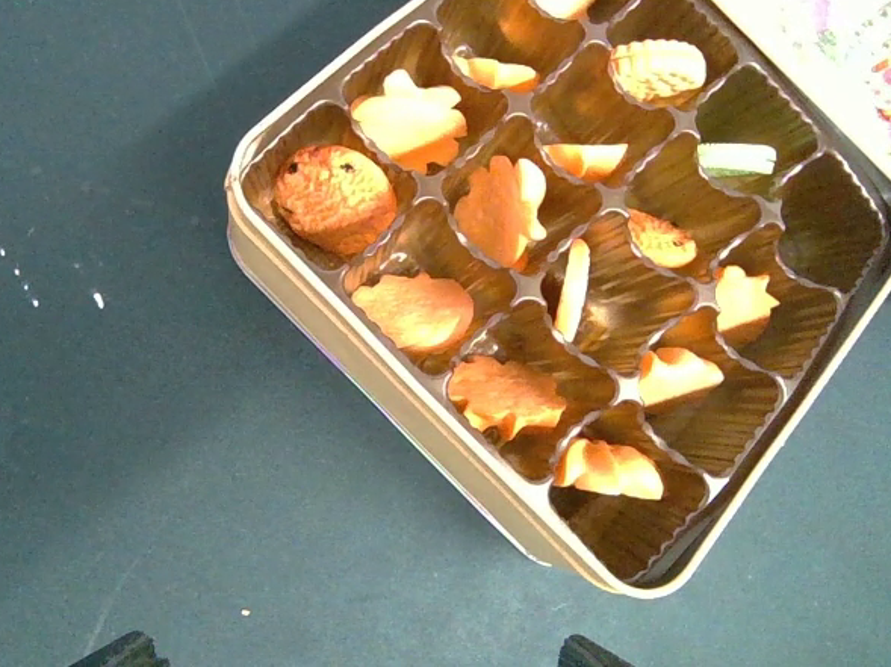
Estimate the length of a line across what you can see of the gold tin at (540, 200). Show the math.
True size: about 17.9 cm
Endpoints: (370, 32), (782, 441)
Size in pixels = sqrt((782 - 370)^2 + (441 - 32)^2) = 581 px
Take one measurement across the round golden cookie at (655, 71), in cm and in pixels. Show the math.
True size: about 3.4 cm
Endpoints: (610, 71), (705, 71)
Size in pixels = 705 - 610 = 95 px
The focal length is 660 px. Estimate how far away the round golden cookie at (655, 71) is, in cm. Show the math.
Depth = focal length * true size / size in pixels = 660 * 3.4 / 95 = 23.6 cm
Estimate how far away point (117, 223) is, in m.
0.233
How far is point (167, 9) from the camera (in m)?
0.252
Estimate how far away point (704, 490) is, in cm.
19.8
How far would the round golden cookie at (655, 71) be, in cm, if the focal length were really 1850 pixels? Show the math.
Depth = focal length * true size / size in pixels = 1850 * 3.4 / 95 = 66.2 cm
